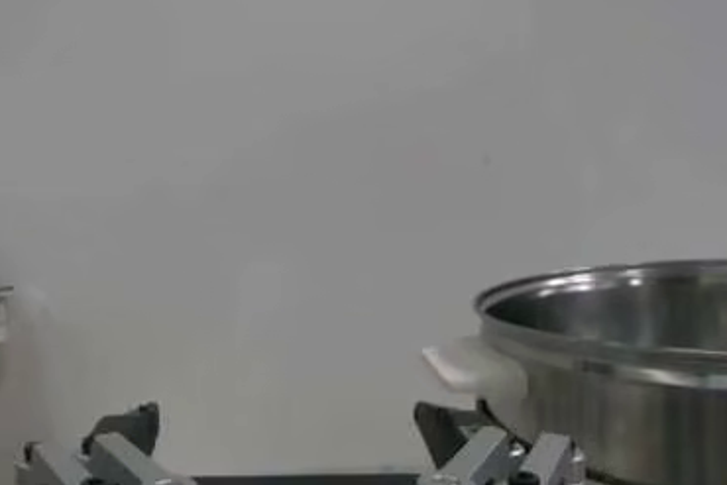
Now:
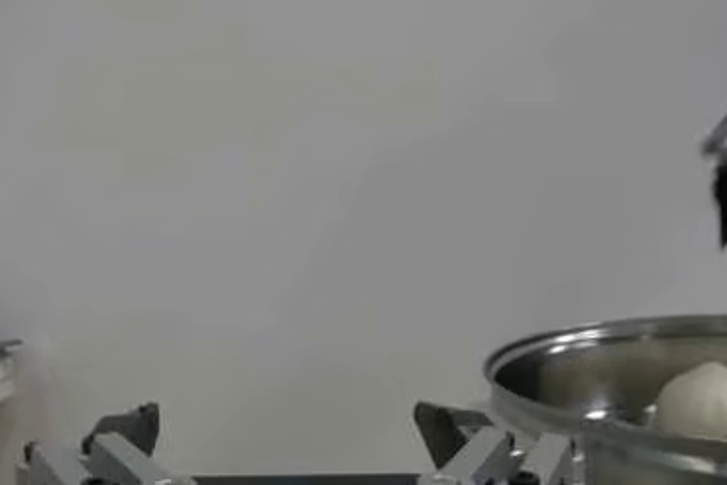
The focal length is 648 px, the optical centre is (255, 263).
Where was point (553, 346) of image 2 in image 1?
[543, 289]
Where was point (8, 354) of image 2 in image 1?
[1, 299]
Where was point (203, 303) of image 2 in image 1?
[195, 250]
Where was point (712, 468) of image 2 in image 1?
[693, 381]
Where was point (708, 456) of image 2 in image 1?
[690, 370]
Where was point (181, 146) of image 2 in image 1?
[175, 92]
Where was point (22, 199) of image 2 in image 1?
[14, 144]
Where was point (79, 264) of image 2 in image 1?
[71, 210]
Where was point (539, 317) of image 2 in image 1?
[530, 267]
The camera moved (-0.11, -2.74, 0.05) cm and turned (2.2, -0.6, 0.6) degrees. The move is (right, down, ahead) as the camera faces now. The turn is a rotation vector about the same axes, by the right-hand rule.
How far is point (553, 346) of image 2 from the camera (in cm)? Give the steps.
Same point in image 1: (543, 289)
Lens distortion: small
Without the rotation = (543, 289) rotated by (-2.2, 0.6, -0.6) degrees = (552, 311)
Shift in y = 311 - 346 = -35 px
Pixels from centre = 311 - 263 = 48 px
Depth = (focal length * move down - pixels from centre * move ahead) / shift = (648 * (-2.74) - 48 * 0.05) / (-35) = (-1775.52 - 2.4) / (-35) = -1777.92 / (-35) = 50.8 cm
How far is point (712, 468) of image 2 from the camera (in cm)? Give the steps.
Same point in image 1: (693, 381)
Lens distortion: small
Without the rotation = (693, 381) rotated by (-2.2, 0.6, -0.6) degrees = (708, 403)
Shift in y = 403 - 468 = -65 px
Pixels from centre = 403 - 263 = 140 px
Depth = (focal length * move down - pixels from centre * move ahead) / shift = (648 * (-2.74) - 140 * 0.05) / (-65) = (-1775.52 - 7) / (-65) = -1782.52 / (-65) = 27.4 cm
